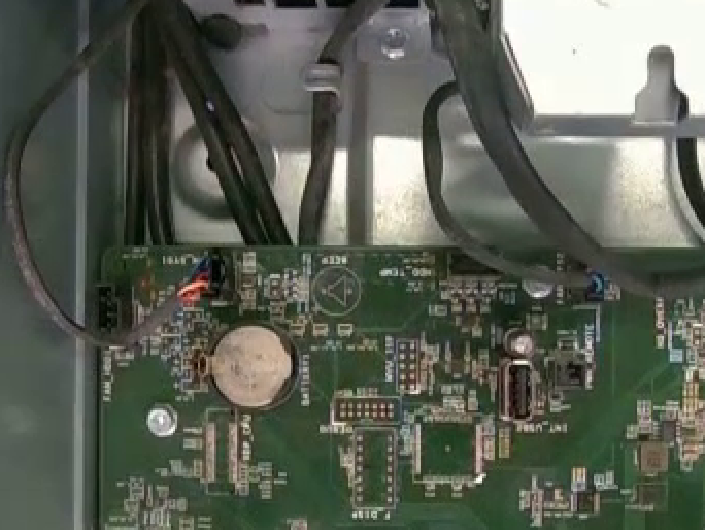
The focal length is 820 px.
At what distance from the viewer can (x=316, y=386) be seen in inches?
8.07

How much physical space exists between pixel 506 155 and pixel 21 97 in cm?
10.5

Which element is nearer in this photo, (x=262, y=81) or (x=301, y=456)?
(x=301, y=456)

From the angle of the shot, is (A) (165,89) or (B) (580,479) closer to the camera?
(B) (580,479)

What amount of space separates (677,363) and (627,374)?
0.042 feet

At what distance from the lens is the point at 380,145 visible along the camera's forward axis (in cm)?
22.5

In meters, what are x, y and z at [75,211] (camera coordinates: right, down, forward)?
(-0.067, -0.012, 0.205)

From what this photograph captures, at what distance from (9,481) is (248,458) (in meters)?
0.056

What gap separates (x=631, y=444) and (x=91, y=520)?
136 millimetres

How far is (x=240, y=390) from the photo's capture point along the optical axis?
200mm

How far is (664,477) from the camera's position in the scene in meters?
0.194

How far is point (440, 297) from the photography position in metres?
0.205

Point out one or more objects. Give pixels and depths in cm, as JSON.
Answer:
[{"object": "motherboard", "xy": [588, 446], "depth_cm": 19.7}]

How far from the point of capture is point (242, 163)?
0.731 feet

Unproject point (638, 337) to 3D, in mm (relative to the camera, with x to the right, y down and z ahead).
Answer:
(71, 18, 199)

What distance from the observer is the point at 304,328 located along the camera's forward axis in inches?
8.15

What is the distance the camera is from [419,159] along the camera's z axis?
22.2cm

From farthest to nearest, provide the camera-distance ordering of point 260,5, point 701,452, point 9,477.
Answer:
1. point 260,5
2. point 701,452
3. point 9,477
